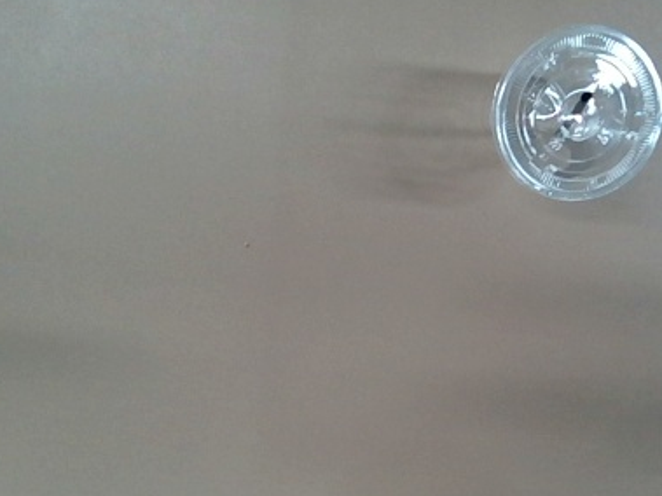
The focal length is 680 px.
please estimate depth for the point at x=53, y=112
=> 55.4 cm
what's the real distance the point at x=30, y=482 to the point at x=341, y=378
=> 30.3 cm
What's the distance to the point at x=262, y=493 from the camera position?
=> 60.7 cm
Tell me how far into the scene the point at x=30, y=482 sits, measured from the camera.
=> 61.8 cm
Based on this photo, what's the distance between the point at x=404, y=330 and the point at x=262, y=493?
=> 20.2 cm
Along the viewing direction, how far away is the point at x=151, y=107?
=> 54.9 cm
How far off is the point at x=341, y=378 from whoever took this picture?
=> 58.1 cm
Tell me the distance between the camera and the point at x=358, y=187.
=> 55.0 cm
